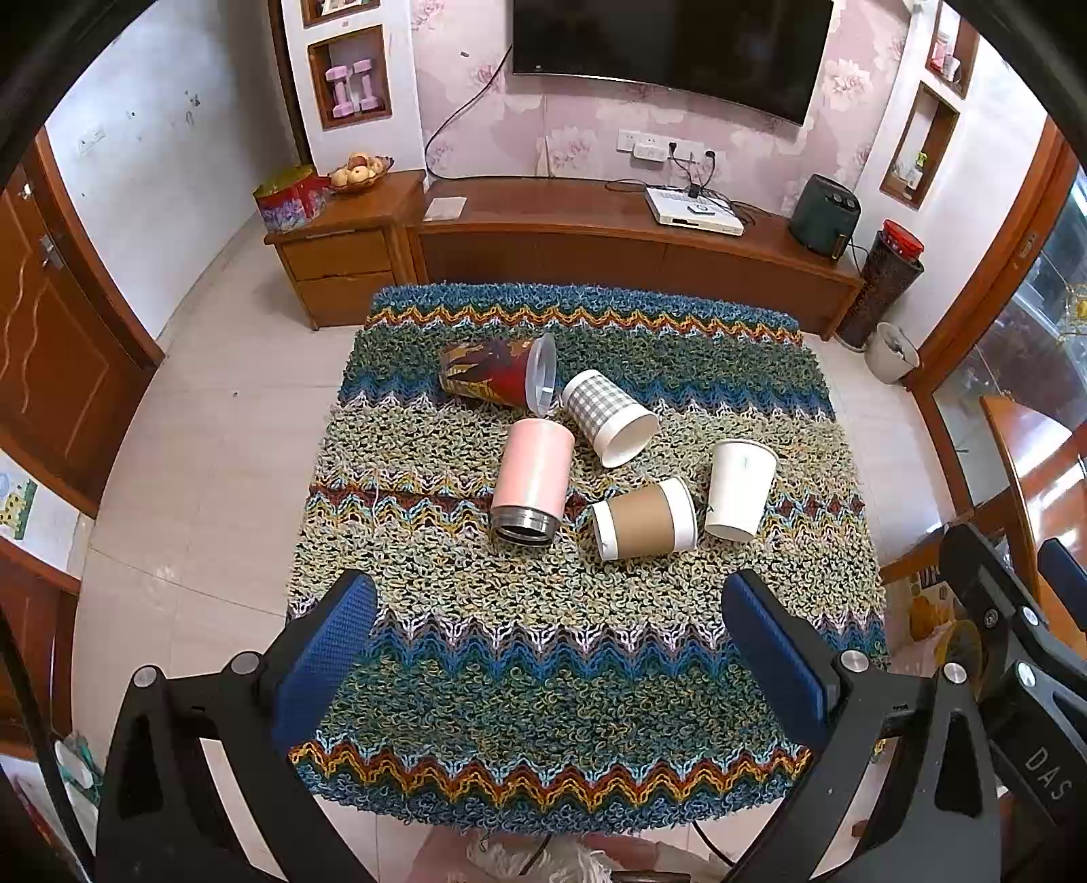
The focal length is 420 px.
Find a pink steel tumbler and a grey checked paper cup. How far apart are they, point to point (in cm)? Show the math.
Pink steel tumbler: pixel (532, 483), depth ≈ 36.2 cm
Grey checked paper cup: pixel (609, 416), depth ≈ 39.2 cm
Gap in the image plane ≈ 9.4 cm
Depth gap = 39.2 - 36.2 = 3.0 cm
Straight-line distance = √(gap in the image plane² + depth gap²) = √(9.4² + 3.0²) = 9.9 cm
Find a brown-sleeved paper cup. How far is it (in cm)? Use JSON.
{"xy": [644, 520], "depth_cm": 34.8}
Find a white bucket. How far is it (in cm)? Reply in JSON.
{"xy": [892, 352], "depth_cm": 132.8}
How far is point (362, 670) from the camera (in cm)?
32.6
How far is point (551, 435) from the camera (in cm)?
38.3
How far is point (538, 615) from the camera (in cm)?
36.2
